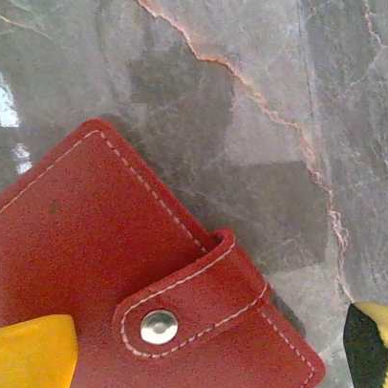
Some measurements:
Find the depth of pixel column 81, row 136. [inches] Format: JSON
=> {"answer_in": 3.8}
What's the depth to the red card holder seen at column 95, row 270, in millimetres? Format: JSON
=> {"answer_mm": 102}
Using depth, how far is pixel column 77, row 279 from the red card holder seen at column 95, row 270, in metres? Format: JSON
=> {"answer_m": 0.005}
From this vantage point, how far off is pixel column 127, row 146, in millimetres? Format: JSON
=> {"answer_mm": 98}
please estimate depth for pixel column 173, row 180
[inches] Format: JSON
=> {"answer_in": 4.3}
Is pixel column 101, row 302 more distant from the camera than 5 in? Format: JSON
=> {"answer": false}
